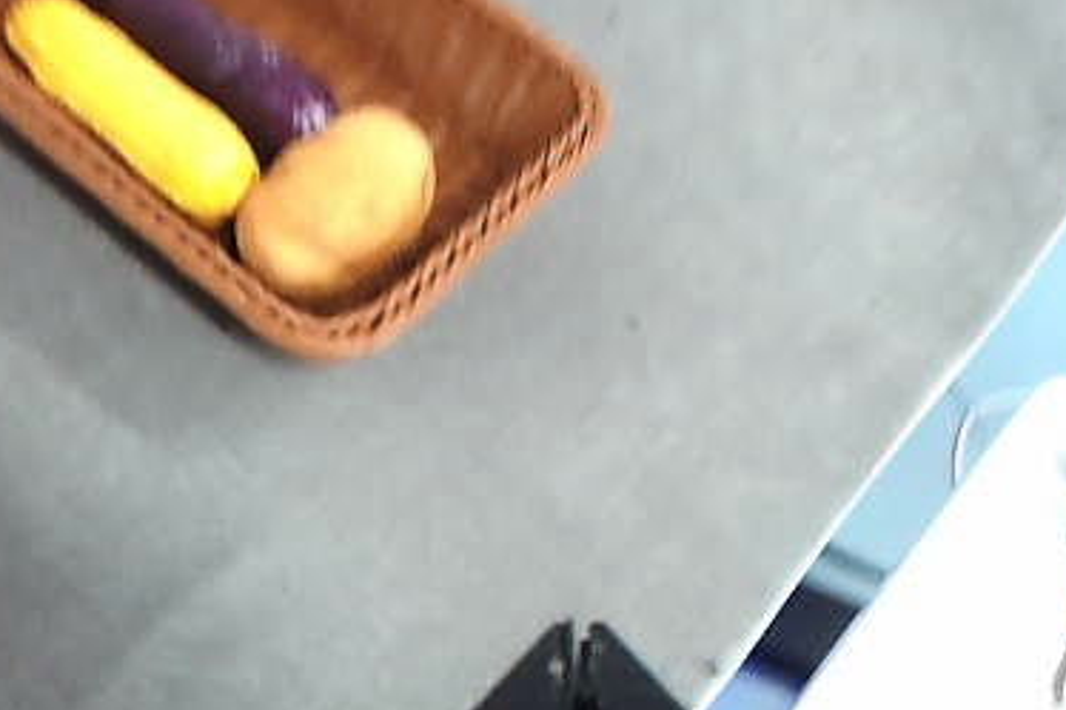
1. Edge to edge, how wide is the long yellow vegetable? Tell me briefly.
Best guess: 41mm.
2. How much distance lies between the potato at (334, 201) and the long yellow vegetable at (132, 106), point to point? Tell me briefly.
93mm
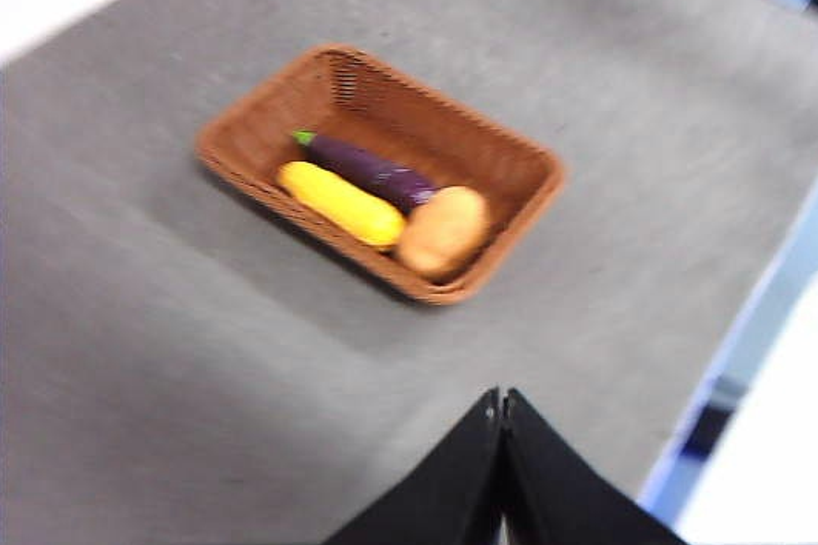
3. Edge to edge, how wide is the potato? Tell me briefly.
Best guess: 60mm.
4. How much distance lies between the potato at (445, 233) and the yellow vegetable at (341, 203), point to point? Tell me briefly.
98mm
